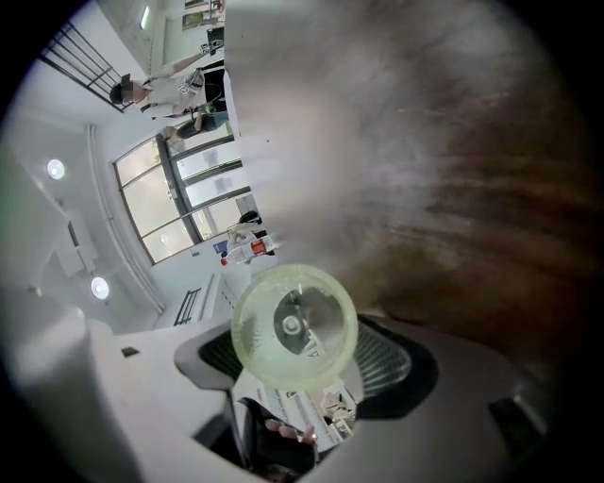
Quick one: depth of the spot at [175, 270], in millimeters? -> 3185 mm
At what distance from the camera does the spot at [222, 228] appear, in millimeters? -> 3710 mm
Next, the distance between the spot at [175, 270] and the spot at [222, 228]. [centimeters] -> 185.0 cm
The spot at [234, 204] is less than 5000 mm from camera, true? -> yes
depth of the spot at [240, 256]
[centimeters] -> 51.9 cm
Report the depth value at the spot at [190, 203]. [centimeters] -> 316.9 cm
